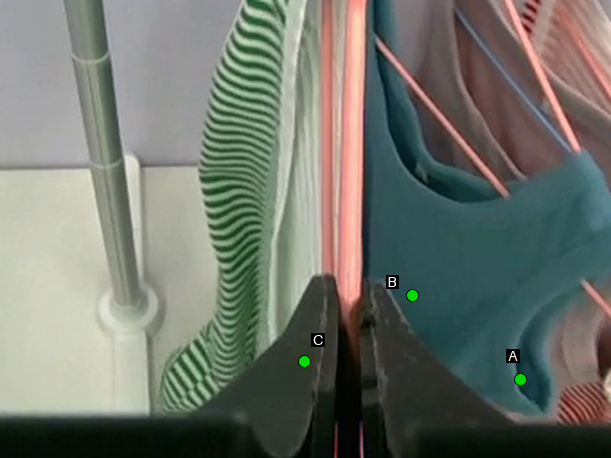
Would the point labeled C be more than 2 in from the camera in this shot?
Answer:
Yep.
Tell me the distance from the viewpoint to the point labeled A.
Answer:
The point labeled A has a depth from the camera of 19.3 in.
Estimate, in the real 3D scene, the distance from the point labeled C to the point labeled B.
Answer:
The point labeled B lies at a distance from the point labeled C of about 19.0 in.
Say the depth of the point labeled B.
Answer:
The point labeled B sits 22.4 in from the camera.
